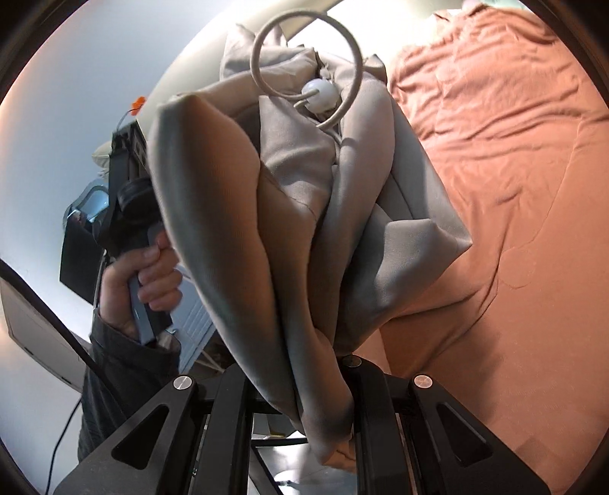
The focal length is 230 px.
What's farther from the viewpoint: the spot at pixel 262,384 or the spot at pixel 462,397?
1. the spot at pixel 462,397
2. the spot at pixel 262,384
1.
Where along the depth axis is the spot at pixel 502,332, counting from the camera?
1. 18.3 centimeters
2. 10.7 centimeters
1.
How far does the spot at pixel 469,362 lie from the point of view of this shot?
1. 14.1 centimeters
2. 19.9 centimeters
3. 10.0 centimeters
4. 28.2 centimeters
2.
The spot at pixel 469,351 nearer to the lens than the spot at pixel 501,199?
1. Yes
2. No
1.
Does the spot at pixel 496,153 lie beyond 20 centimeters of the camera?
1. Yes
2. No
1.
